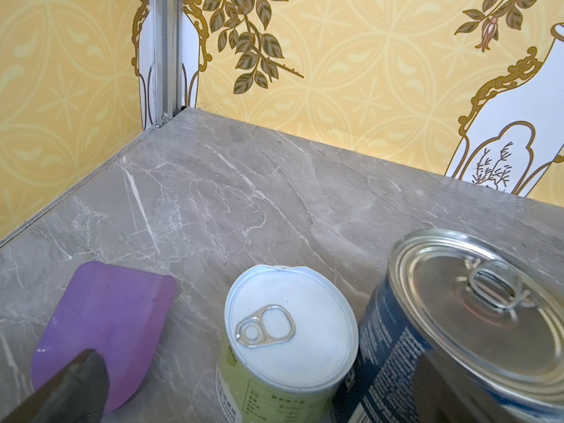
- Is the narrow can at x=289, y=345 further left than the gripper is?
- No.
- The narrow can at x=289, y=345: still ahead of the fingertips after they advance 0.1 m in the direction they face?
- No.
